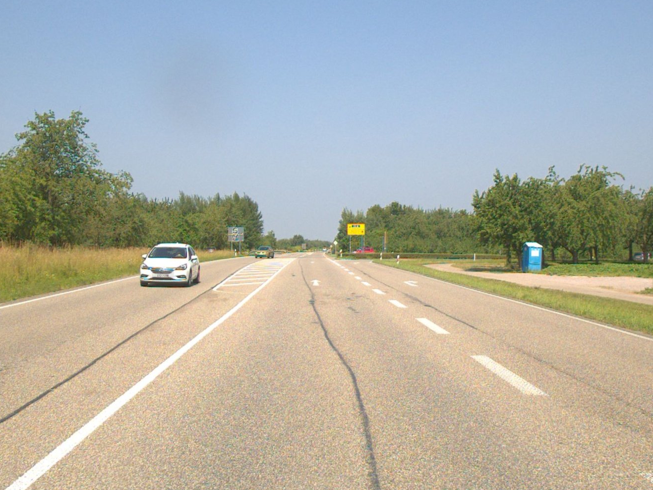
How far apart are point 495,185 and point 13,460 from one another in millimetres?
66328

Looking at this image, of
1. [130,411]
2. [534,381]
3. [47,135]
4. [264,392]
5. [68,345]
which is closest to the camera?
[130,411]

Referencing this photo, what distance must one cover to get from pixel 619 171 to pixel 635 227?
15.4ft

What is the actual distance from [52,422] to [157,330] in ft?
24.5

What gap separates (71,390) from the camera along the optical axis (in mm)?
8289

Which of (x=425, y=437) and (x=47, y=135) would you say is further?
(x=47, y=135)

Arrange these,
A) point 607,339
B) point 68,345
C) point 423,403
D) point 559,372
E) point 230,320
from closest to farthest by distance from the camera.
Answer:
point 423,403, point 559,372, point 68,345, point 607,339, point 230,320

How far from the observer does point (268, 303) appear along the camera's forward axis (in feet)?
69.7

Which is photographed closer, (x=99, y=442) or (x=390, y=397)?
(x=99, y=442)

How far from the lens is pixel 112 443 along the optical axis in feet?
20.1

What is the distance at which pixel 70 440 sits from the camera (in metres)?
6.17

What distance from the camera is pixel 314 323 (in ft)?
52.2

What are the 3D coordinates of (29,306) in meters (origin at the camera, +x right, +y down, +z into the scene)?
(-7.02, 1.40, 19.01)

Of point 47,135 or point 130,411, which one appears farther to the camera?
point 47,135

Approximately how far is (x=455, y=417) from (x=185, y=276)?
75.7ft

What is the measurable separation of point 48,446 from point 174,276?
23.3 metres

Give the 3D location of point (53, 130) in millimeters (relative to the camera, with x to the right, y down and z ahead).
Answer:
(-19494, -7817, 57314)

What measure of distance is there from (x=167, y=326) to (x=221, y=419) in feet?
27.4

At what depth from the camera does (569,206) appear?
65.5 m

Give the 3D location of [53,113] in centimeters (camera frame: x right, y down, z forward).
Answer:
(-2008, -923, 5901)

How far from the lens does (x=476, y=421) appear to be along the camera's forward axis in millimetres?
7019

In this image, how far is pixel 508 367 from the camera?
1017 centimetres

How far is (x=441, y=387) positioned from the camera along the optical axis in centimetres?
875
